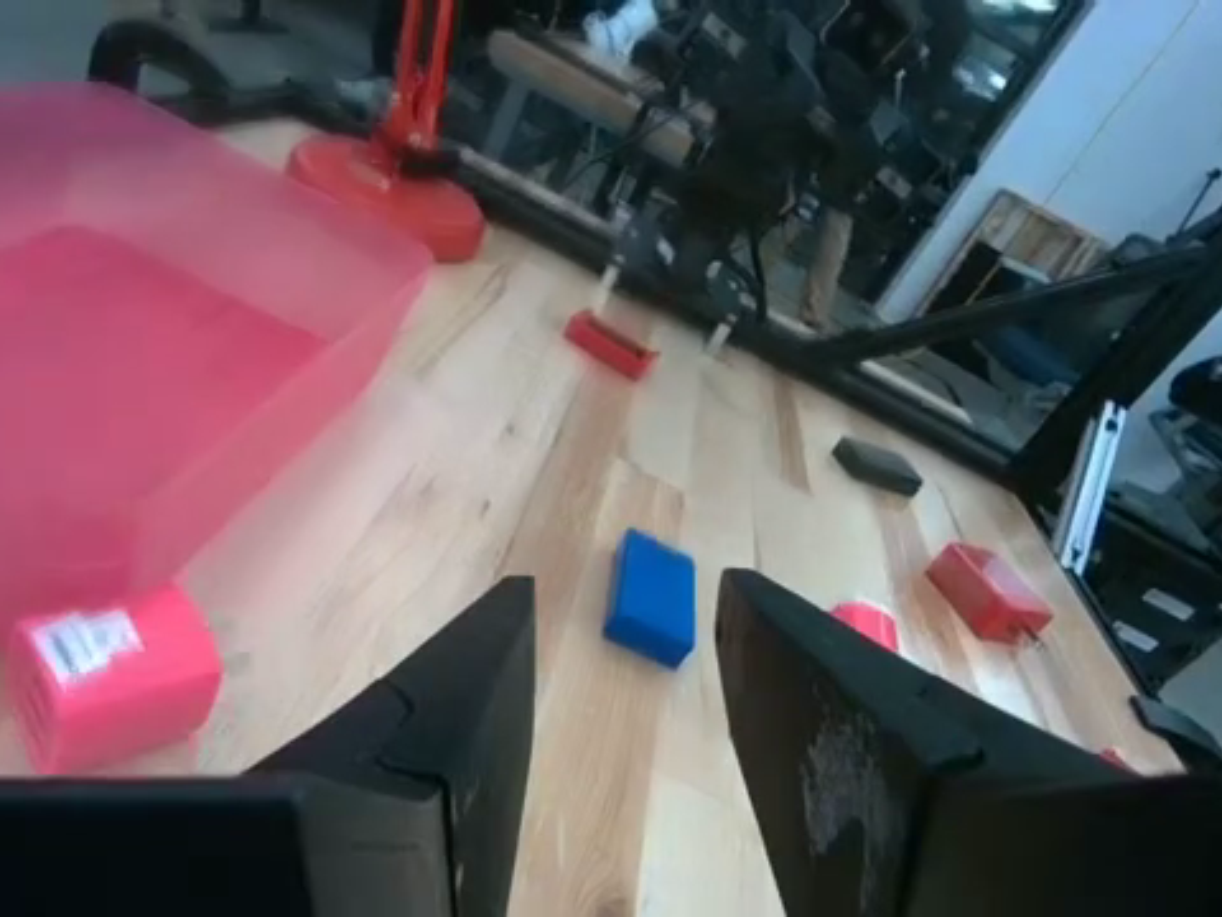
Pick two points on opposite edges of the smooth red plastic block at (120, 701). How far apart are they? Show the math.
True span: about 3.8 cm
Edge pixels: (101, 613), (132, 755)
Apparent span = sqrt((132 - 101)^2 + (755 - 613)^2) = 145 px
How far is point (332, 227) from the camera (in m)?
0.410
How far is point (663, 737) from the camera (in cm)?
30.9
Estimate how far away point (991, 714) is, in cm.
6.6
